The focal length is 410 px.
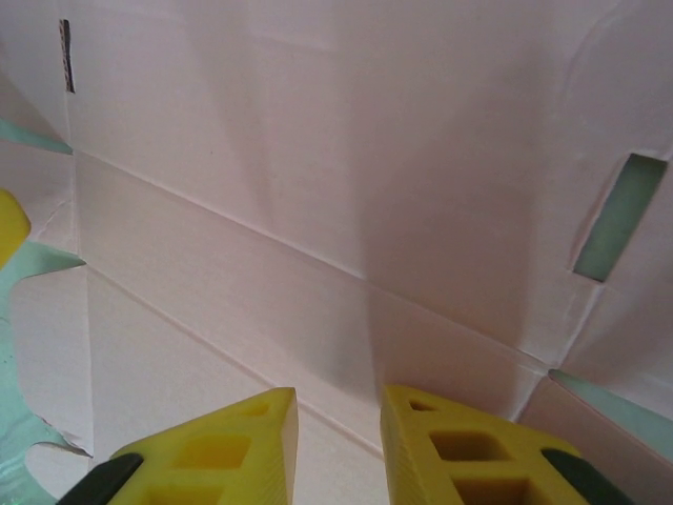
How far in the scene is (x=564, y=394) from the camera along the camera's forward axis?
7.5 cm

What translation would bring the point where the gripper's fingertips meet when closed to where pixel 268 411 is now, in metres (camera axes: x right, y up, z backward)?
(-0.013, 0.005, 0.015)

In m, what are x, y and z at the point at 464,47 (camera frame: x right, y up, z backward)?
(0.022, 0.035, -0.069)

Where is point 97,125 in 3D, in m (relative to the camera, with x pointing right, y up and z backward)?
(-0.073, 0.040, -0.127)

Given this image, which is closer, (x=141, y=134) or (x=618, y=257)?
(x=618, y=257)

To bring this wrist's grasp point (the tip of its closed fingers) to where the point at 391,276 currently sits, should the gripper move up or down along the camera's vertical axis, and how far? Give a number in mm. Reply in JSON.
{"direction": "up", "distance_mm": 30}

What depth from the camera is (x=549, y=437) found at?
0.066 m

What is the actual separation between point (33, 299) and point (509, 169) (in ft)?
0.654

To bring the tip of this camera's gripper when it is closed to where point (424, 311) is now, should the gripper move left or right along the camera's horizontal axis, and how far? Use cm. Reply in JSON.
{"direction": "right", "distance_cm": 1.8}

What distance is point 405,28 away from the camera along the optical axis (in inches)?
2.89

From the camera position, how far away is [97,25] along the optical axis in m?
0.116

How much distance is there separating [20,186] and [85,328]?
0.192ft

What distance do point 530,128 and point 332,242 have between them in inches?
1.77

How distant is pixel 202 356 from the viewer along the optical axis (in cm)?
12.9

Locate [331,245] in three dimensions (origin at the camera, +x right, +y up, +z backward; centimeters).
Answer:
(0.0, 0.2, -9.3)

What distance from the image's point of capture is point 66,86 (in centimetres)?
13.0

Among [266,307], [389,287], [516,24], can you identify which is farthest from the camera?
[266,307]

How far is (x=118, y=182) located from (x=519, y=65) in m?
0.116

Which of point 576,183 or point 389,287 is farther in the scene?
point 389,287

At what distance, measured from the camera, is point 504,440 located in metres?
0.066

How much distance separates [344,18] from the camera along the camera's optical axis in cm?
7.9

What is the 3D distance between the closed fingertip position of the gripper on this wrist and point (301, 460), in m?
0.035

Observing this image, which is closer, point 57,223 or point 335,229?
point 335,229

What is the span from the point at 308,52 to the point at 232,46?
0.82 inches

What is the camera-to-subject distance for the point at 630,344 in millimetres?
67

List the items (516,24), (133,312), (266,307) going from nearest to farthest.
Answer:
1. (516,24)
2. (266,307)
3. (133,312)
